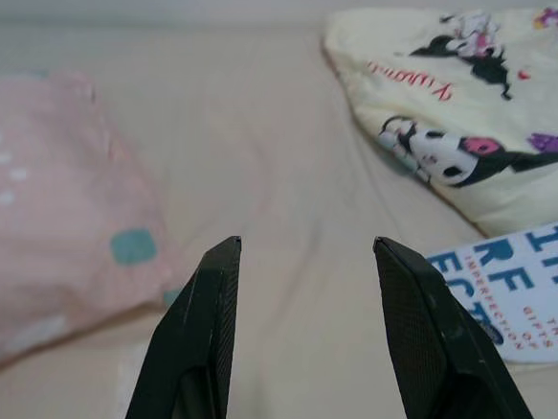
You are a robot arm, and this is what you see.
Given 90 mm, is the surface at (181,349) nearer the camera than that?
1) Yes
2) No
1
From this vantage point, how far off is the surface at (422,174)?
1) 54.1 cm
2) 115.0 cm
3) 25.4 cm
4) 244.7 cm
1
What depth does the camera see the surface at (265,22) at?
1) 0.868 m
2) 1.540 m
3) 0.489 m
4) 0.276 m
1
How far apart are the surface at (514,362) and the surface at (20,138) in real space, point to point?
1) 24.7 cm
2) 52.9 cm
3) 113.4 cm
2
